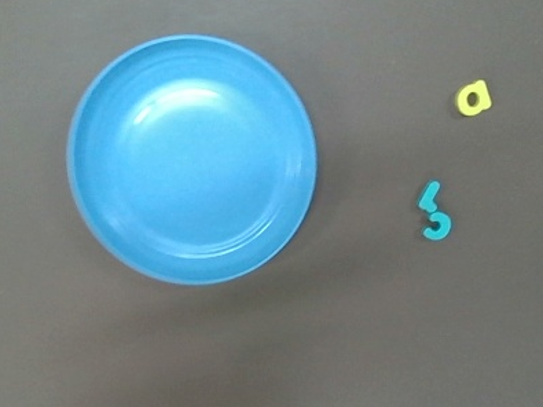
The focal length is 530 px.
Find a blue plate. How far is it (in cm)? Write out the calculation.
Pixel: (191, 160)
Edge pixels: (192, 36), (192, 285)
Apparent span = 285 − 36 = 249 px
Actual span ≈ 19.8 cm
Depth = focal length × actual span ÷ apparent span = 530 × 19.8 ÷ 249 = 42.1 cm
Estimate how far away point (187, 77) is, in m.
0.418
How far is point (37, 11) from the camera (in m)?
0.408
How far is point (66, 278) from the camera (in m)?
0.483
